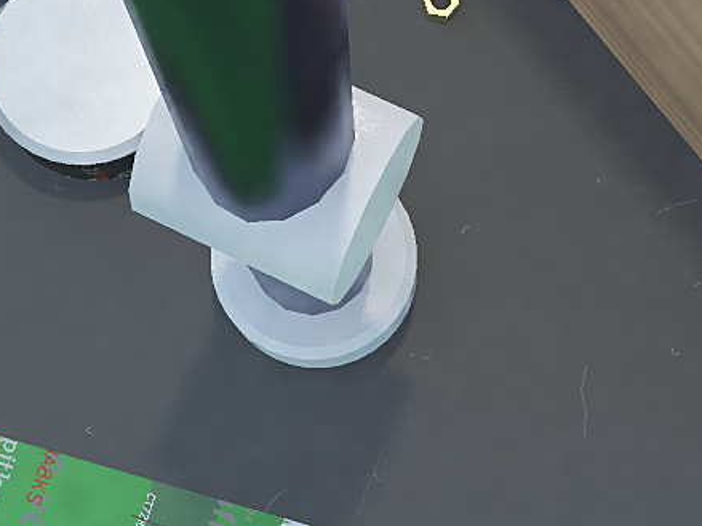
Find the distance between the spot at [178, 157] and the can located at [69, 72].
Approximately 19.7 cm.
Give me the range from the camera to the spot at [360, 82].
64.7 cm from the camera.
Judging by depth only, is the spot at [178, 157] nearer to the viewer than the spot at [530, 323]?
yes
